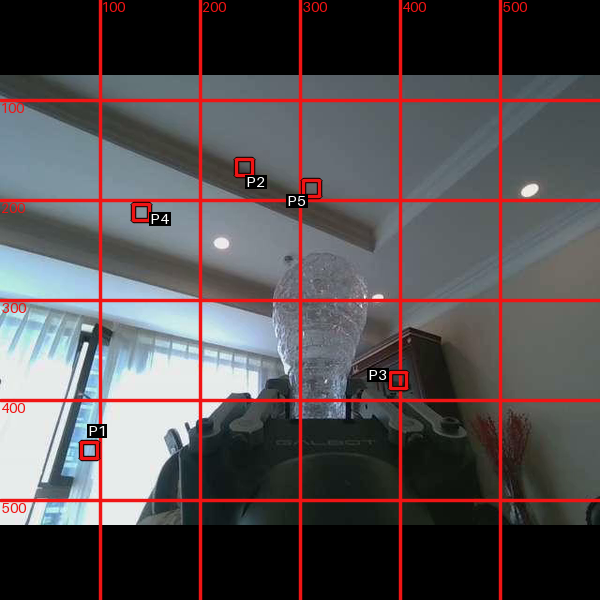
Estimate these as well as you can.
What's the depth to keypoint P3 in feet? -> 10.7ft
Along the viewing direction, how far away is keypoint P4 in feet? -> 8.6ft
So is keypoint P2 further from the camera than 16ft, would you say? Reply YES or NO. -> NO
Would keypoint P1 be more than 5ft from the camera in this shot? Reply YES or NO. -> YES
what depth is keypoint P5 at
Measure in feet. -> 8.7ft
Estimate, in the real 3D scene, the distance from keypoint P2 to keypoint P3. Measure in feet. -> 7.2ft
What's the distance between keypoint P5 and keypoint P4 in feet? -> 4.0ft
